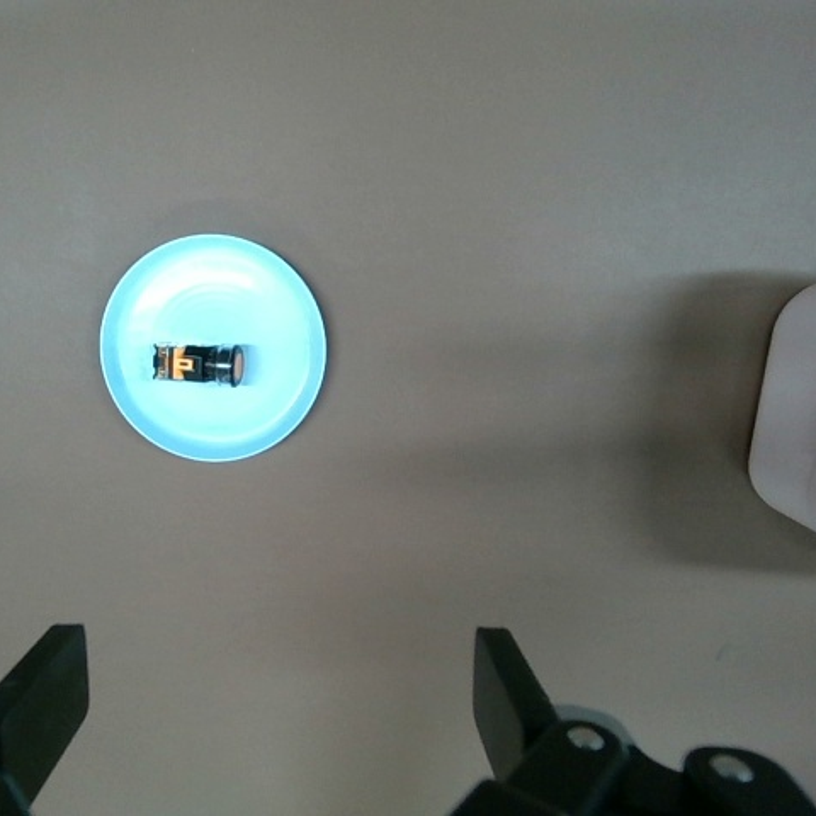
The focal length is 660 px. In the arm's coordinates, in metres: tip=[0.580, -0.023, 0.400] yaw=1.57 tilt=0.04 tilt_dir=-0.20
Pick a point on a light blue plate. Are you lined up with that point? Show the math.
Light blue plate: pixel (204, 289)
Going straight down, the gripper lands at: (313, 429)
Error right in the image: about -0.087 m
Error up in the image: about 0.119 m
Image right, in the arm's axes = (cos(yaw), sin(yaw)) = (cos(1.57), sin(1.57)) = (0.001, 1.000)
Image up, in the arm's axes = (-sin(yaw), cos(yaw)) = (-1.000, 0.001)
Move = error right * image right + error up * image up = -0.087 * (0.001, 1.000) + 0.119 * (-1.000, 0.001) = (-0.119, -0.087) m
Target = tip + move = (0.580, -0.023) + (-0.119, -0.087) = (0.461, -0.110) m
Distance to move = sqrt((-0.119)^2 + (-0.087)^2) = 0.147 m
Lined up (within 0.02 m)? 0.147 >= 0.02, so no
